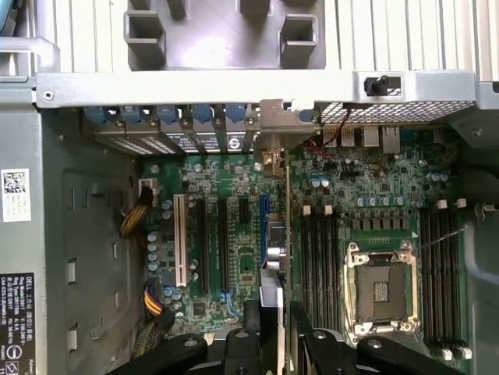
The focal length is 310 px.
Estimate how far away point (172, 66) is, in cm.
31.8
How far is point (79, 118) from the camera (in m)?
0.187
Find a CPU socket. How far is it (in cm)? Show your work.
Location: (380, 290)
Endpoints: (345, 293), (417, 290)
Size in the image = sqrt((417 - 345)^2 + (293 - 290)^2) = 72 px
Real size: about 7.6 cm
Depth = focal length * real size / size in the image = 310 * 7.6 / 72 = 32.7 cm
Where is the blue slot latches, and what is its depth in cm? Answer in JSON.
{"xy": [201, 116], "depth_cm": 18.4}
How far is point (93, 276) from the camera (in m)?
0.204
